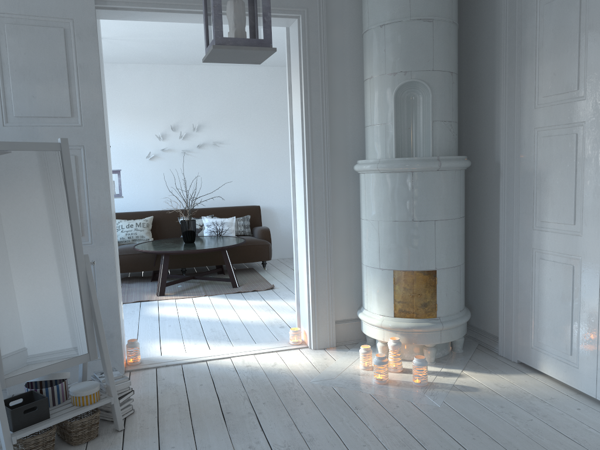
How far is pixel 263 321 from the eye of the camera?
14.8ft

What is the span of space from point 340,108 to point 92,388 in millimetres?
2392

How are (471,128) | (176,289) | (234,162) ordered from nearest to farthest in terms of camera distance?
(471,128), (176,289), (234,162)

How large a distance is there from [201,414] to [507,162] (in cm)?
240

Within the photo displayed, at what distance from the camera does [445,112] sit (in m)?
3.29

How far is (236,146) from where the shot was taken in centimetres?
746

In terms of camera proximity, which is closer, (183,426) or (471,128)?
(183,426)

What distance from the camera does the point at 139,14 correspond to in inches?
130

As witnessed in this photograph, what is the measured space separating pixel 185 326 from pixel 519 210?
2813mm

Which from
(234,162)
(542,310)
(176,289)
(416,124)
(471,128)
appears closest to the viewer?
(542,310)

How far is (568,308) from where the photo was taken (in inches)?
115

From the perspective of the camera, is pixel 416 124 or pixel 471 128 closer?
pixel 416 124

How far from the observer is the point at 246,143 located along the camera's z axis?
750 cm

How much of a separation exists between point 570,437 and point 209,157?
592 centimetres

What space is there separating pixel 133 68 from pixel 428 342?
18.3 ft

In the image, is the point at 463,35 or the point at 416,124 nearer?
the point at 416,124

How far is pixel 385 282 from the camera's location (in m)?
3.40

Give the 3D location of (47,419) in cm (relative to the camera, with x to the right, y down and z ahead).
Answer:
(-118, 86, 242)

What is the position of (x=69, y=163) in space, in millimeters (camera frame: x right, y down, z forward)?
(-1165, -358, 2626)

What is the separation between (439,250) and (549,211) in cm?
68

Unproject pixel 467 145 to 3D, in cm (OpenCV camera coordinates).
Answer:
(123, -65, 382)

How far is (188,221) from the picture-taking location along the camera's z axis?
19.8ft

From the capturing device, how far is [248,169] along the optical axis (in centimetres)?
754
